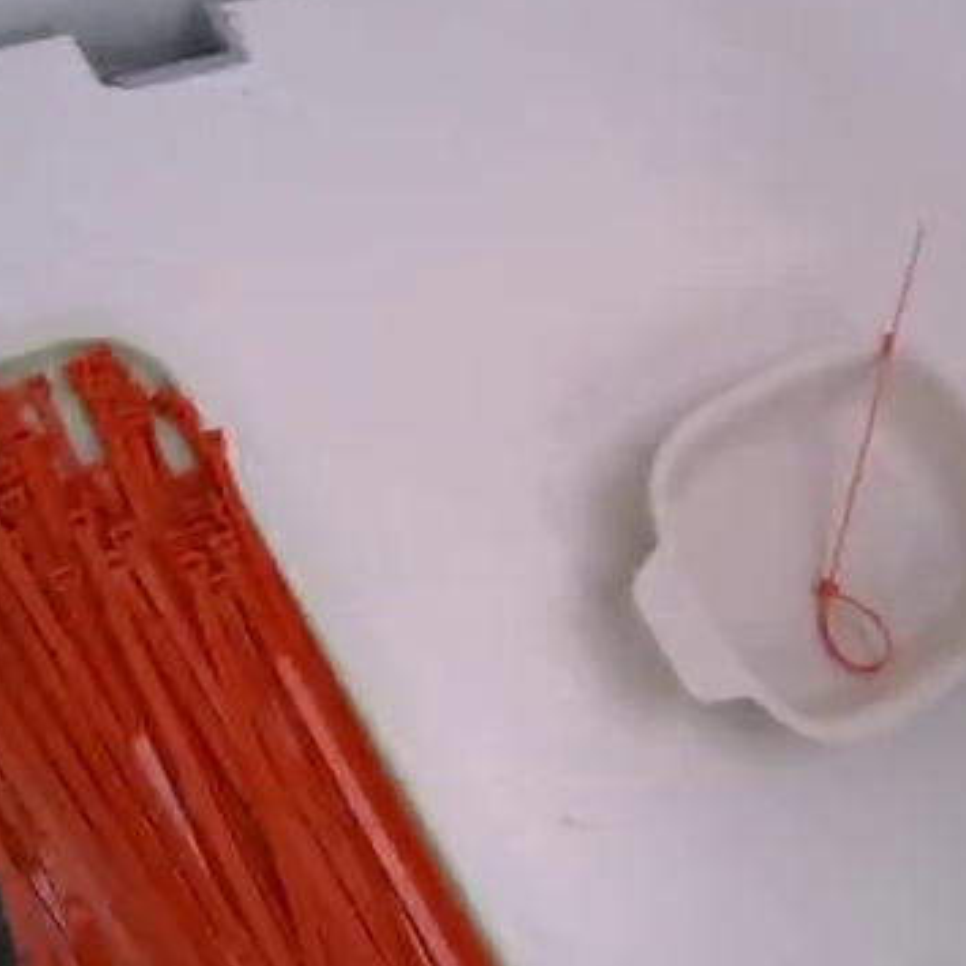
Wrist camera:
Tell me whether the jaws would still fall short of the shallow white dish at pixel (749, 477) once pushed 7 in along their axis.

yes

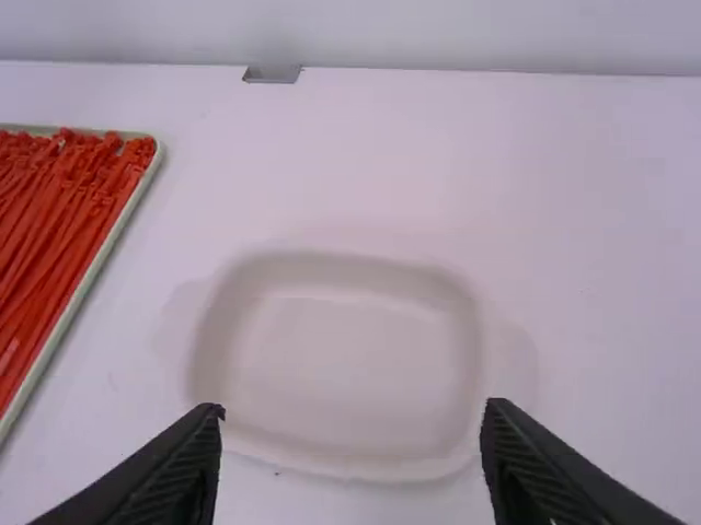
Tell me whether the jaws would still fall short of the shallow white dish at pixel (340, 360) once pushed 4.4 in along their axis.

yes

